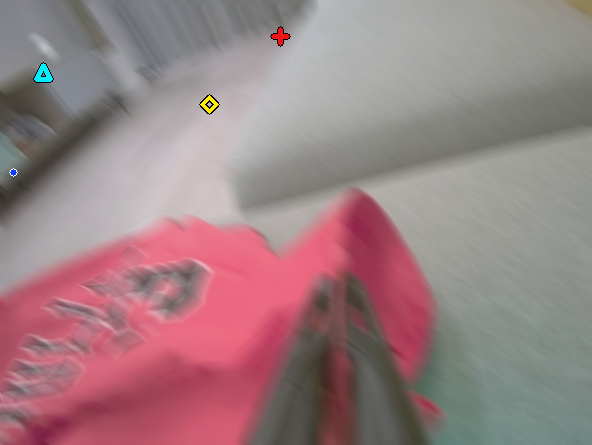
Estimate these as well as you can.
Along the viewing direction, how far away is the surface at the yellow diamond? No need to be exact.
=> 211 centimeters or so.
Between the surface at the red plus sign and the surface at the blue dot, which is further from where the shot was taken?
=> the surface at the red plus sign
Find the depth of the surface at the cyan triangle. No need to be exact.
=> Approximately 230 centimeters.
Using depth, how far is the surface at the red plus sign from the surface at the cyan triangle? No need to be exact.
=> About 158 centimeters.
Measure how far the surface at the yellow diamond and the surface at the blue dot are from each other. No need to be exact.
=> I'd say 109 centimeters.
